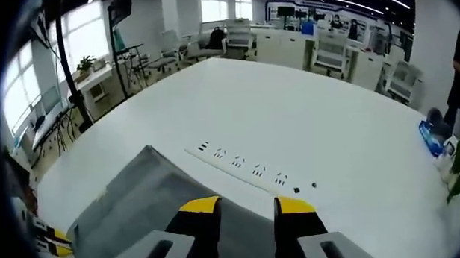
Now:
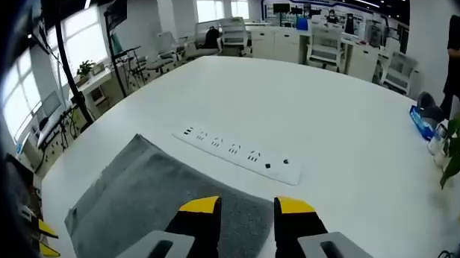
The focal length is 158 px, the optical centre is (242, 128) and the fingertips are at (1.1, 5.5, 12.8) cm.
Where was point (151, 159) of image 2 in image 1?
[161, 173]
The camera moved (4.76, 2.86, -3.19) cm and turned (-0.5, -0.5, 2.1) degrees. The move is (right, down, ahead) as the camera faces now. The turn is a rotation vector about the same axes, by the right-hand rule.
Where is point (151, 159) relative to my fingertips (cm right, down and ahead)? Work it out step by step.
Same point in image 1: (161, 173)
Lens distortion: too large to triangulate
Depth by eye ≈ 29.4 cm
Right of the camera ≈ -19.3 cm
Down from the camera ≈ 6.6 cm
From the fingertips = (right, down, depth) − fingertips = (-19.3, 6.6, 29.4) − (1.1, 5.5, 12.8) = (-20.4, 1.1, 16.6) cm
If I closed now, would that point be between the fingertips? no
